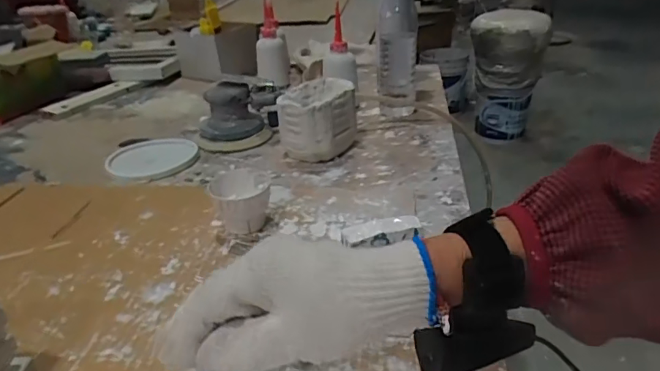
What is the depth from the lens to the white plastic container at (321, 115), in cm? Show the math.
Opposite edges: (316, 78), (316, 162)
Actual size across the view ≈ 11.6 cm
Size in pixels = 162 − 78 = 84 px
Focal length ≈ 490 px
Distance from the camera = focal length × actual size ÷ size in pixels = 490 × 11.6 ÷ 84 = 67.7 cm
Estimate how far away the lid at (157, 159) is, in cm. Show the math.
Opposite edges: (104, 165), (199, 154)
Actual size across the view ≈ 13.6 cm
Size in pixels = √((199 − 104)² + (165 − 154)²) = 96 px
Distance from the camera = focal length × actual size ÷ size in pixels = 490 × 13.6 ÷ 96 = 69.4 cm
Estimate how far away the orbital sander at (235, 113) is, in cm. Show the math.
Opposite edges: (198, 132), (272, 132)
Actual size across the view ≈ 11.1 cm
Size in pixels = 272 − 198 = 74 px
Distance from the camera = focal length × actual size ÷ size in pixels = 490 × 11.1 ÷ 74 = 73.5 cm
